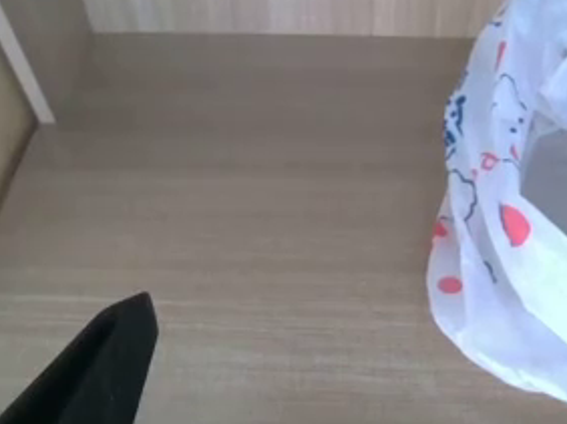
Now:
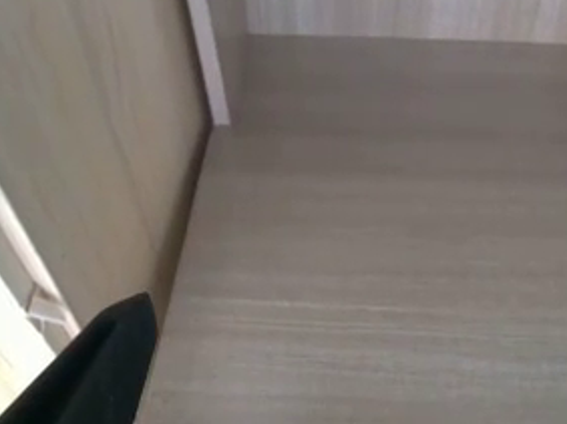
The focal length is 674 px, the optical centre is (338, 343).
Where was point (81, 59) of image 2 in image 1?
out of view
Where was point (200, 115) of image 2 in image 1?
[21, 113]
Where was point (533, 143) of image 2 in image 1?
[355, 137]
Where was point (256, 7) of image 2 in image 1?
[95, 6]
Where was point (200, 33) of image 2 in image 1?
[0, 32]
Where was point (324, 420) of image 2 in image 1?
hidden
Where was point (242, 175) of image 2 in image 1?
[57, 173]
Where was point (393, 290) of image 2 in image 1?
[183, 284]
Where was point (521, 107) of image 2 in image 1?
[351, 101]
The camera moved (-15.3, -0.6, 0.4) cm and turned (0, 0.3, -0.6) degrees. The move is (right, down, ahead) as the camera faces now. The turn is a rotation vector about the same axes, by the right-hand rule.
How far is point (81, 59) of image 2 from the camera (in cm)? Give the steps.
Match in image 1: out of view, so can't triangulate
Estimated depth ≈ 35.5 cm
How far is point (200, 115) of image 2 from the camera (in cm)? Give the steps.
Match in image 1: (21, 113)
Lens distortion: small
Without the rotation = (21, 113) rotated by (0, -0.3, 0.6) degrees = (19, 109)
Disparity in x = 19 − 200 = -181 px
Pixels from centre = 19 − 338 = -319 px
Depth = (focal length × move right − pixels from centre × move ahead) / disparity = (674 × (-15.3) − (-319) × 0.4) / (-181) = (-10312.2 − (-127.6)) / (-181) = -10184.6 / (-181) = 56.3 cm
